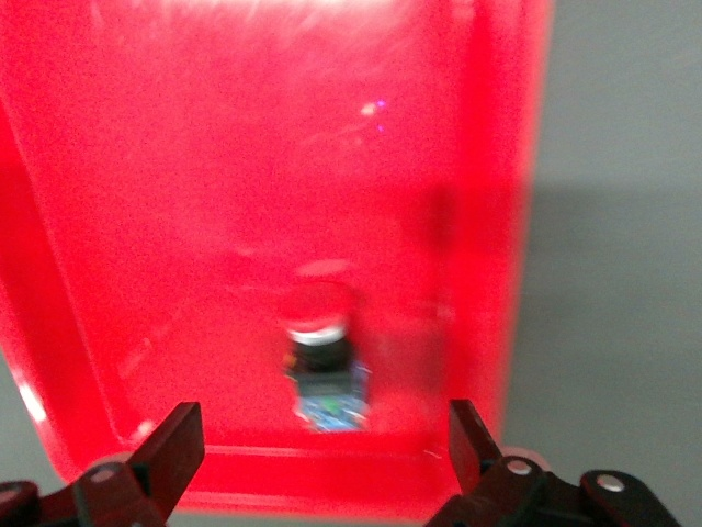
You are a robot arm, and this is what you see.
the spot at pixel 396,389 camera distance = 10 inches
the spot at pixel 163,438 observed depth = 5 inches
camera depth of the spot at pixel 607,281 = 9 inches
